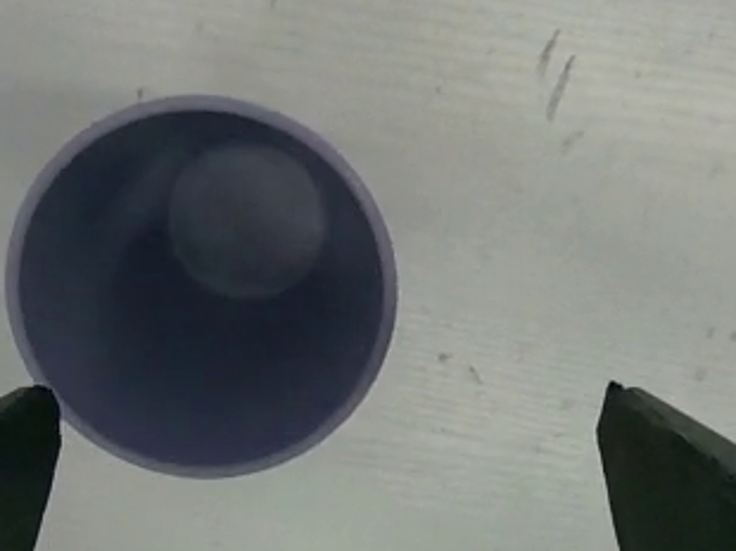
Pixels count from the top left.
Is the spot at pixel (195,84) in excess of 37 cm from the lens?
nope

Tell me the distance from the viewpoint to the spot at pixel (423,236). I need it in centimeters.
29.0

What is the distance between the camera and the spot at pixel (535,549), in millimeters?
313

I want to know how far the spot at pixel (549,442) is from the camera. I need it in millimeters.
305

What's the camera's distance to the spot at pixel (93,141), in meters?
0.189

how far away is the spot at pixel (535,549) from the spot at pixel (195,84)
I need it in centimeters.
18.9

